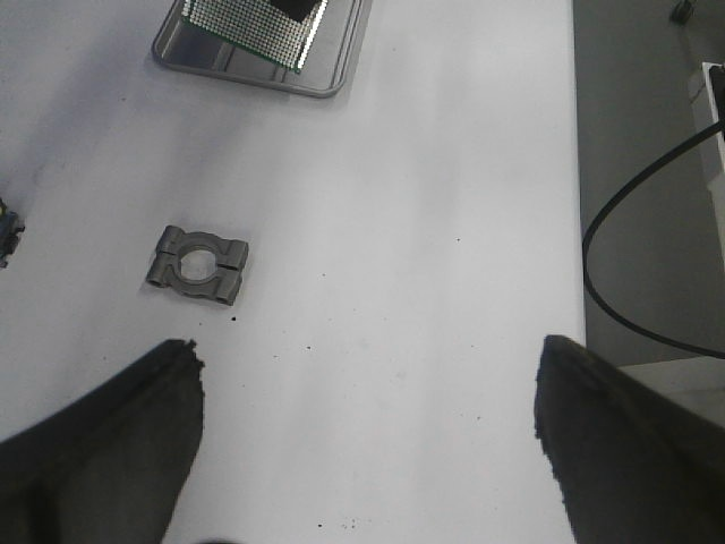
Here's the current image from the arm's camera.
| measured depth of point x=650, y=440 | 2.9 inches |
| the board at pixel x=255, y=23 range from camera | 14.3 inches |
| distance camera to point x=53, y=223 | 13.9 inches |
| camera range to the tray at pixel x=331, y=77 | 16.9 inches |
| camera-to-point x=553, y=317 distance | 13.8 inches |
